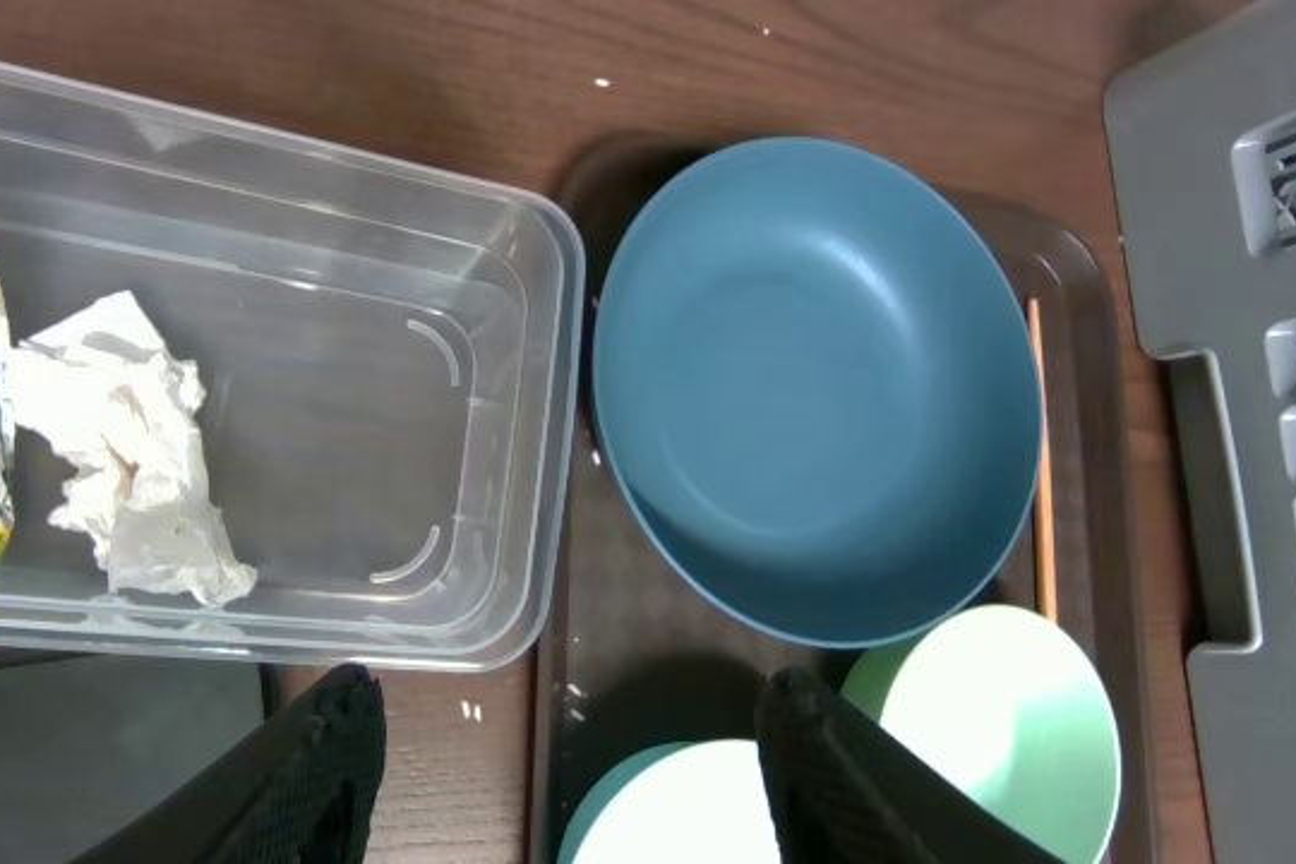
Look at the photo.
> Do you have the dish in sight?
yes
